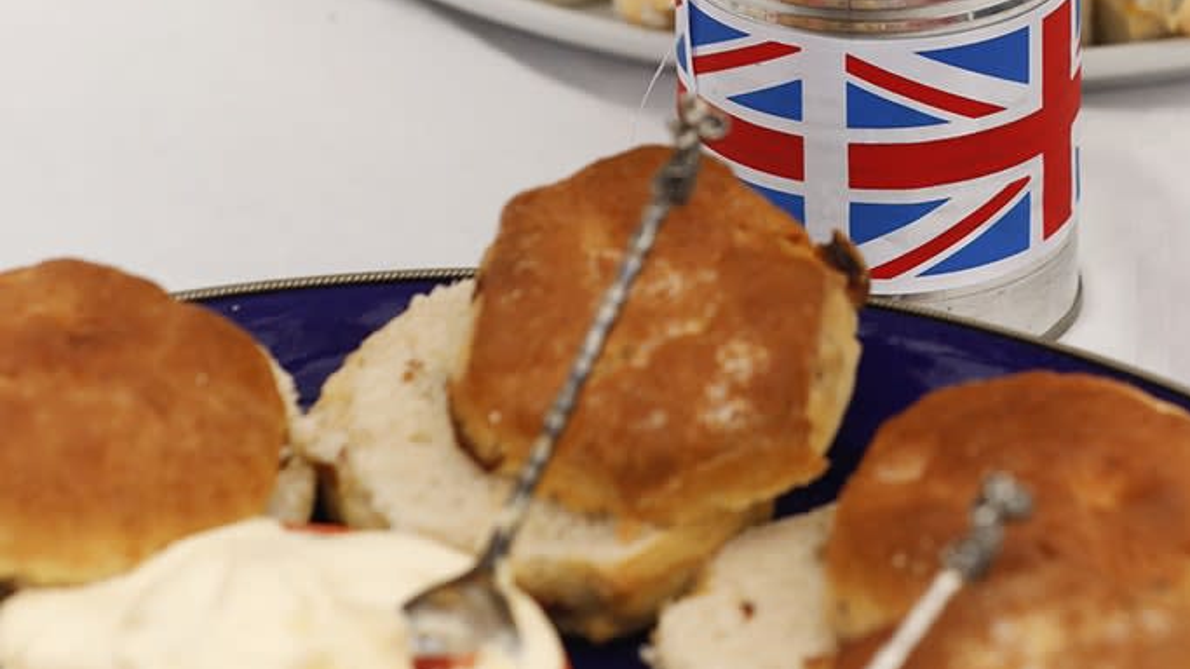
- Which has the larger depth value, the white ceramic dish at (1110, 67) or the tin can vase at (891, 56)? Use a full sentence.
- Comparing the white ceramic dish at (1110, 67) with the tin can vase at (891, 56), the object at greater depth is the white ceramic dish.
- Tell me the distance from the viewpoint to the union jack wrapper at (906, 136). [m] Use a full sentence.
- In camera coordinates, the union jack wrapper at (906, 136) has a depth of 0.818 m.
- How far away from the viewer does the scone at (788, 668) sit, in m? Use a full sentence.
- The scone at (788, 668) lies at roughly 0.716 m from the camera.
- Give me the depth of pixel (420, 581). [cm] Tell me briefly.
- The distance between the lens and pixel (420, 581) is 71.5 cm.
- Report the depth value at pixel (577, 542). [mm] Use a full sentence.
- In this image, the depth of pixel (577, 542) is roughly 744 mm.
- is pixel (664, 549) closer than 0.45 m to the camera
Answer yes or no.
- No.
